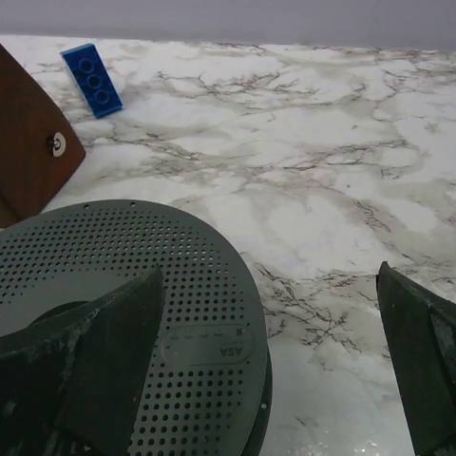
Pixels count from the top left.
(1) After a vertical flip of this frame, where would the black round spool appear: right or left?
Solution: Left.
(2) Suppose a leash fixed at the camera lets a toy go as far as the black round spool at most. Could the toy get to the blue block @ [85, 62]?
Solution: No.
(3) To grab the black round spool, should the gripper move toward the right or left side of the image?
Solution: Left.
